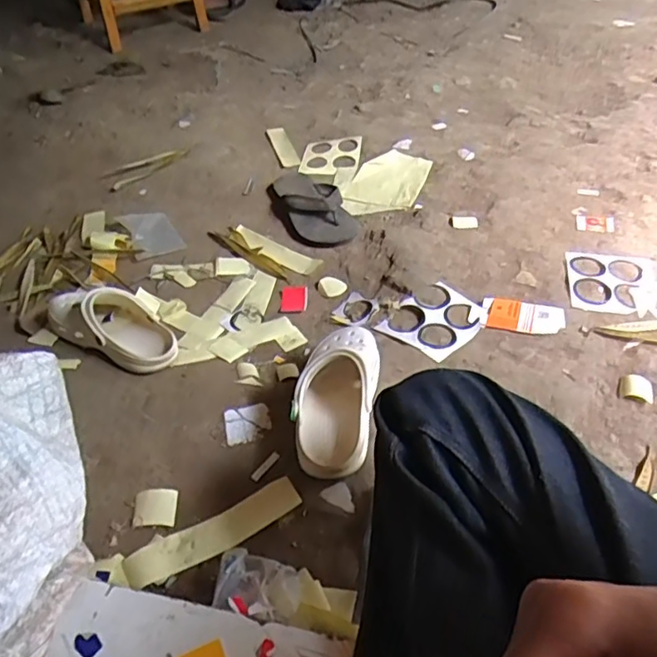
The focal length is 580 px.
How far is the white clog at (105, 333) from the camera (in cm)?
90.0
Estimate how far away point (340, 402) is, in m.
0.699
